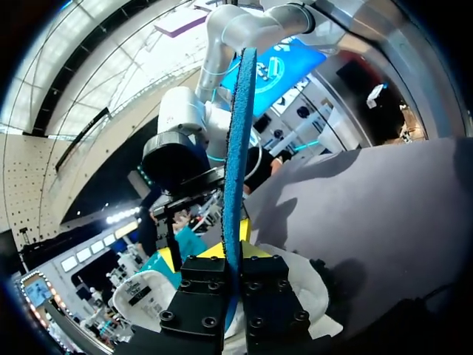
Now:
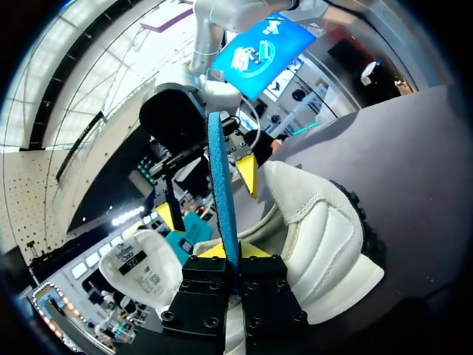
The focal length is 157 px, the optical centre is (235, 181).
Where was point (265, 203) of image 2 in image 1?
[259, 231]
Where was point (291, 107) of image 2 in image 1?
[295, 124]
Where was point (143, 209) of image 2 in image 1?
[138, 210]
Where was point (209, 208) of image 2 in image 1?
[205, 219]
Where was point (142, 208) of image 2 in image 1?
[137, 209]
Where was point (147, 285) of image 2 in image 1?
[151, 312]
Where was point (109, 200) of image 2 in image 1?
[105, 197]
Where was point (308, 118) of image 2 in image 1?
[311, 137]
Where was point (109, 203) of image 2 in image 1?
[105, 200]
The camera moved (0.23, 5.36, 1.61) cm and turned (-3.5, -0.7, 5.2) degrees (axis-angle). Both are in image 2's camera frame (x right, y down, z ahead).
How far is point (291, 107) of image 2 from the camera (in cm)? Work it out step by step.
Match in image 1: (295, 124)
Lens distortion: too large to triangulate
Depth: about 359.1 cm
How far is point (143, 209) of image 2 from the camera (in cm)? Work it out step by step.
Match in image 1: (138, 210)
Lens distortion: too large to triangulate
Depth: about 562.0 cm
